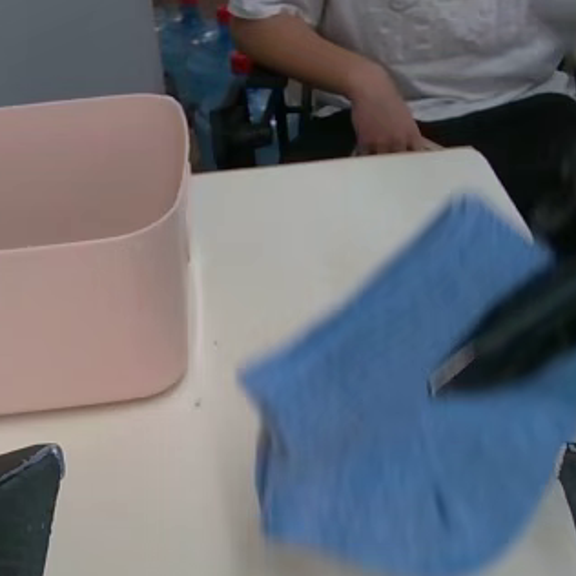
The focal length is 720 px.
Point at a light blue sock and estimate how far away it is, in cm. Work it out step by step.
Pixel: (385, 478)
Opposite edges: (341, 310), (519, 531)
Size in pixels = √((519 − 341)² + (531 − 310)²) = 284 px
Actual size ≈ 9.2 cm
Depth = focal length × actual size / size in pixels = 720 × 9.2 / 284 = 23.3 cm
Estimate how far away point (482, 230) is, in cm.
23.7
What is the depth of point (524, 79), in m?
0.900
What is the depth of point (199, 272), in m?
0.441
